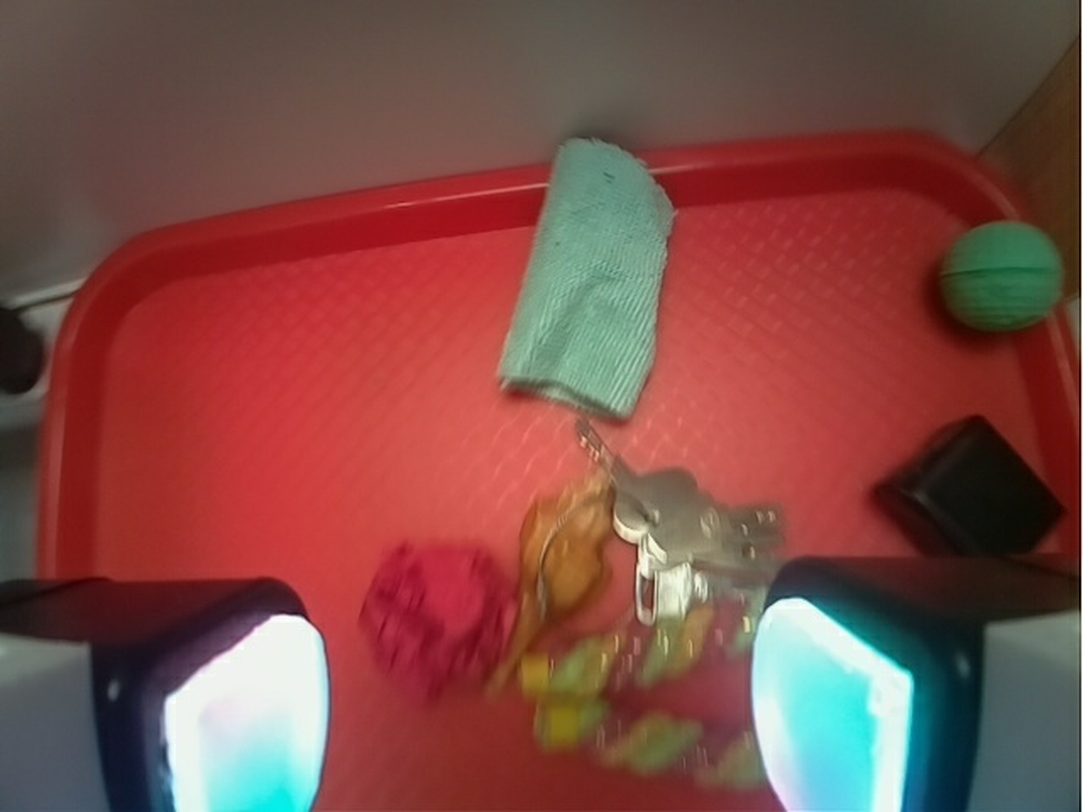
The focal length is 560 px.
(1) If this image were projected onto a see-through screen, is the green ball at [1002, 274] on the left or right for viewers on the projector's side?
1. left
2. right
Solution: 2
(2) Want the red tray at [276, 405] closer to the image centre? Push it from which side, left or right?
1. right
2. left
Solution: 2
